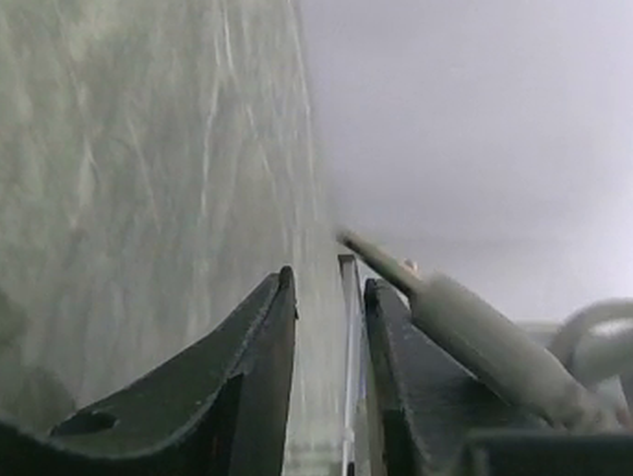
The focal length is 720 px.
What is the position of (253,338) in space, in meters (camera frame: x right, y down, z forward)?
(-0.009, 0.014, 0.105)

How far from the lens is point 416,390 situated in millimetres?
86

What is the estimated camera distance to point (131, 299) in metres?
0.15

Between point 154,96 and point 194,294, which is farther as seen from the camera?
point 194,294

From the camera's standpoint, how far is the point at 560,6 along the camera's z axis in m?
0.48

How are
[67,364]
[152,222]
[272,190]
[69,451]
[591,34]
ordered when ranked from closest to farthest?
1. [69,451]
2. [67,364]
3. [152,222]
4. [272,190]
5. [591,34]

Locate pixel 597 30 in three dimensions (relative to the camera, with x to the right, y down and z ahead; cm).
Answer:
(19.6, -14.5, 48.6)

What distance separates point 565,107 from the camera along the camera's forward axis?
528mm

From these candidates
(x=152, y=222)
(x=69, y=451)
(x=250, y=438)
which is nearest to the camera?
(x=69, y=451)

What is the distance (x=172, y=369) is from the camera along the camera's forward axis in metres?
0.10

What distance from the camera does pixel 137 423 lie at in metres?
0.07

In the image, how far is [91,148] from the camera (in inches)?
5.30

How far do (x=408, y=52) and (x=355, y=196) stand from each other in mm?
136

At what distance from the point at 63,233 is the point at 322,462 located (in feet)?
1.00

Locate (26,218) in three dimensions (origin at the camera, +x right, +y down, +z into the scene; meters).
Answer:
(-0.044, -0.003, 0.111)

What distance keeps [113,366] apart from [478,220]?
498 mm

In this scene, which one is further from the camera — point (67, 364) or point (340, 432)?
point (340, 432)

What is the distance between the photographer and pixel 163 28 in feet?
0.58

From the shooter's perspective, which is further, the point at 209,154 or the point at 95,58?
the point at 209,154

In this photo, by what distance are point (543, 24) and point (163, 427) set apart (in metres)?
0.48

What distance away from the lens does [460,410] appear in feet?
0.26

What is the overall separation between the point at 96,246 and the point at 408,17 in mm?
401

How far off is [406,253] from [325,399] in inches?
9.19
